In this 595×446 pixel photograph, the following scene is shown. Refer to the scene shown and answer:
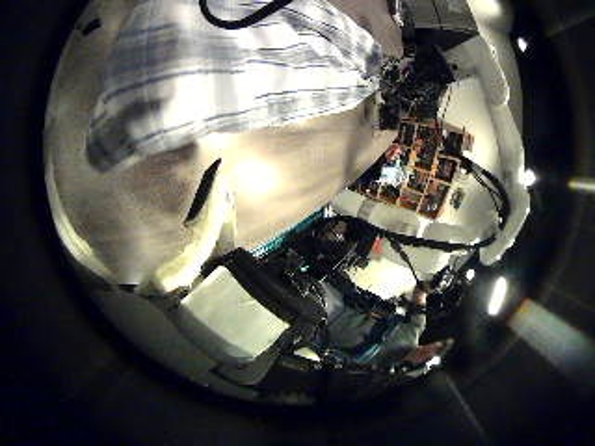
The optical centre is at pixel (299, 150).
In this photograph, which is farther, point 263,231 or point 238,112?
point 263,231

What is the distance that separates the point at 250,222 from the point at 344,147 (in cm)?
25.4

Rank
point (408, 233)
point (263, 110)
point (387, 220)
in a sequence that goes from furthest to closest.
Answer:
point (387, 220)
point (408, 233)
point (263, 110)

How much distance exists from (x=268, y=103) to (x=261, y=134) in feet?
0.20

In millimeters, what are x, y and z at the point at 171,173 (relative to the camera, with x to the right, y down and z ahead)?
(-133, 24, 112)

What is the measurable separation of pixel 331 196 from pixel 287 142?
0.686ft

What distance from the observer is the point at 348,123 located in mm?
313

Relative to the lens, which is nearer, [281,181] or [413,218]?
[281,181]

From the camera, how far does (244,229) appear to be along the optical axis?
189mm

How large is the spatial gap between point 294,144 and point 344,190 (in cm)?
35.2

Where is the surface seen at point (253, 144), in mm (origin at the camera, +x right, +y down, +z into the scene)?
(-58, -8, 172)

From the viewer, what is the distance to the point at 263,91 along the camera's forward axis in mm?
115

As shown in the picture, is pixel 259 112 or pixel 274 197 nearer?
pixel 259 112

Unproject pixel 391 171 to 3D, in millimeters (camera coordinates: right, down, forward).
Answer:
(1049, 246, 1427)

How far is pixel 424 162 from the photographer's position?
5.842 feet

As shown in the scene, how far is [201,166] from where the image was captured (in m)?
0.13

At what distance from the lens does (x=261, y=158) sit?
185 mm

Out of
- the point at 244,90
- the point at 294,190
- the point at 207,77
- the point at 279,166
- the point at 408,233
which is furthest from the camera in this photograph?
the point at 408,233

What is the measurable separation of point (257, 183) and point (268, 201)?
4.2 cm

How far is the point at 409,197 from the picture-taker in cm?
205.0

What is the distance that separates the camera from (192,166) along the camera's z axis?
5.00 inches

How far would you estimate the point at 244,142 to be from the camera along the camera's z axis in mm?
163

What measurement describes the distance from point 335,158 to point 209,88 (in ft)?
0.91
